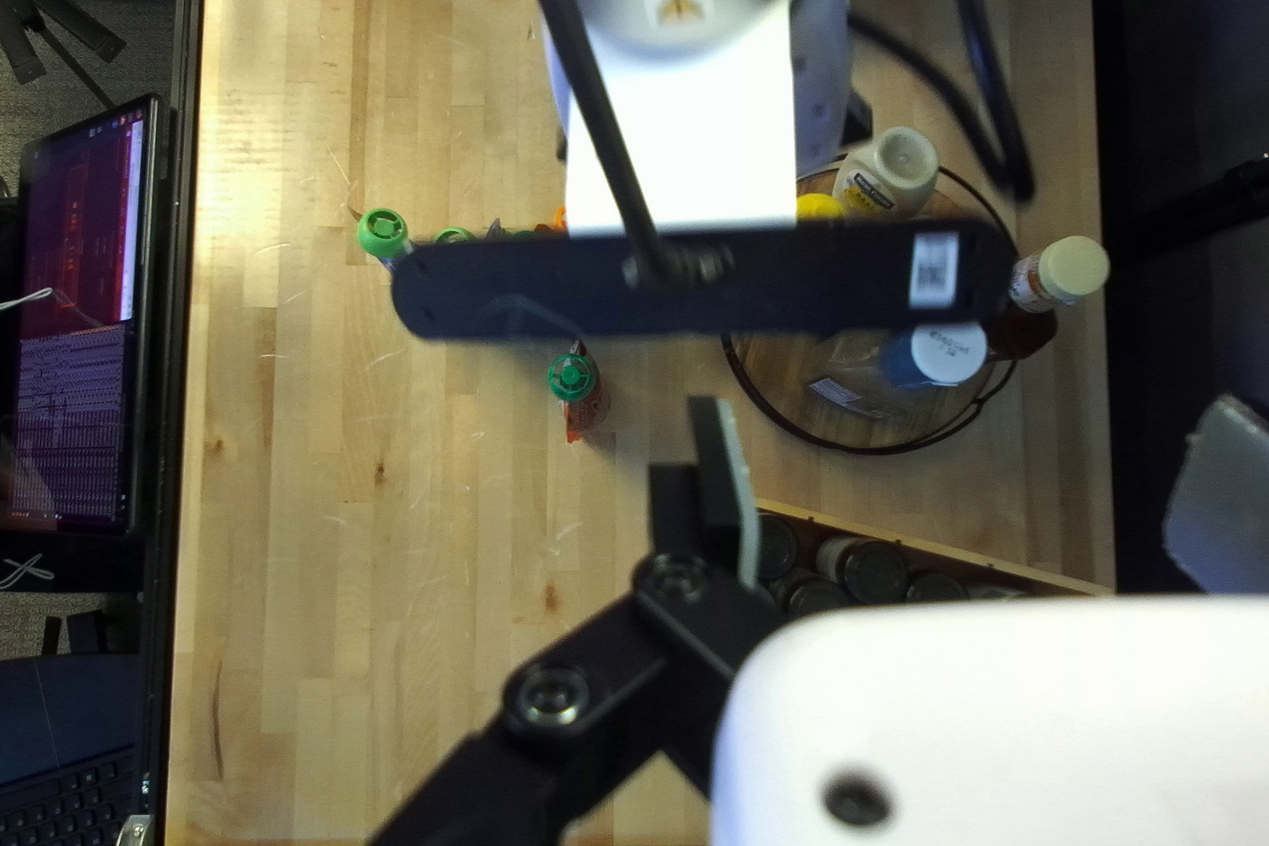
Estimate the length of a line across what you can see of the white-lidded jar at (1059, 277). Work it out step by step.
Physical size ≈ 3.4 cm
Edge pixels: (1044, 248), (1072, 302)
Apparent size = sqrt((1072 - 1044)^2 + (302 - 248)^2) = 61 px
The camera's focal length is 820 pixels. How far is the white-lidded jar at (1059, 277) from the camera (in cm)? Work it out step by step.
Depth = focal length * physical size / apparent size = 820 * 3.4 / 61 = 45.7 cm
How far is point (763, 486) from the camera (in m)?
0.677
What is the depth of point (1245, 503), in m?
0.138
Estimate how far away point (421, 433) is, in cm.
67.8
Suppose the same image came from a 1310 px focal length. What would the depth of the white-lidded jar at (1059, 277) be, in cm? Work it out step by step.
Depth = focal length * physical size / apparent size = 1310 * 3.4 / 61 = 73.0 cm
